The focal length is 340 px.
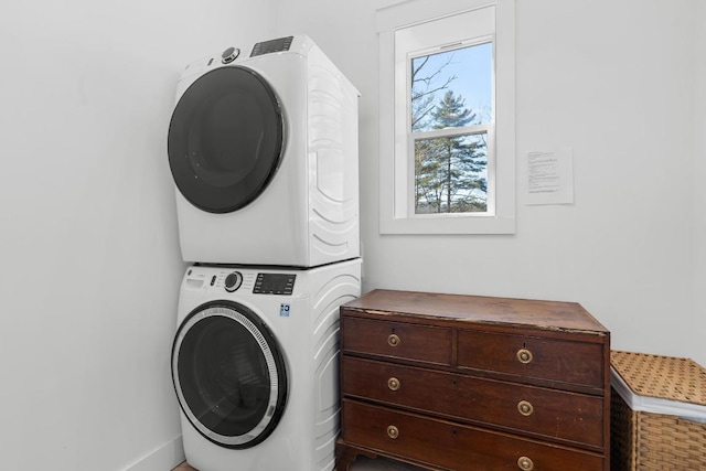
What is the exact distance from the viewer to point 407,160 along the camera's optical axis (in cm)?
215

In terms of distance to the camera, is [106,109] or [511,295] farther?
[511,295]

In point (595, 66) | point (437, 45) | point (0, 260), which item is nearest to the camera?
point (0, 260)

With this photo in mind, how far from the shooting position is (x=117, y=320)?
4.54ft

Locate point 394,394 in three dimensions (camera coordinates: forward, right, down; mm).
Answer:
(1404, 170, 654)

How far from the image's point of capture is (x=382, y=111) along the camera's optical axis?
207 cm

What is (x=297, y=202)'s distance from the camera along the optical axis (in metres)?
1.31

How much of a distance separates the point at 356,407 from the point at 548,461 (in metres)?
0.73

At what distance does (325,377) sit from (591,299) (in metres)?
1.31

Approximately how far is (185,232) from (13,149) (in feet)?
1.99

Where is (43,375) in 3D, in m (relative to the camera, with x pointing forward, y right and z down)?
(1.15, -1.04, 0.47)

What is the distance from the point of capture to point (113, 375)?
1.36 m

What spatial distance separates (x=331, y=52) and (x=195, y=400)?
82.6 inches

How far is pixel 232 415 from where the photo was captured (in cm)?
140

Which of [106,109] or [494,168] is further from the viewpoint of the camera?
[494,168]

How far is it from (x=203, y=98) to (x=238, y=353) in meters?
1.06

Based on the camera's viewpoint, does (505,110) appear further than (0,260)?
Yes

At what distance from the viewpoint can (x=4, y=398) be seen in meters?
1.05

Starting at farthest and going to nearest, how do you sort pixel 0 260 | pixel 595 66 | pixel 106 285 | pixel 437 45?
pixel 437 45 > pixel 595 66 > pixel 106 285 > pixel 0 260

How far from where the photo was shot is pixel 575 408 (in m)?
1.14

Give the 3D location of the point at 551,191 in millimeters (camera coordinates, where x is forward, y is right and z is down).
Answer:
(1703, 988, -220)

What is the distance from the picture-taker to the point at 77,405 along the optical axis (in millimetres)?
1245

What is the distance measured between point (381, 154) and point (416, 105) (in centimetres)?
41
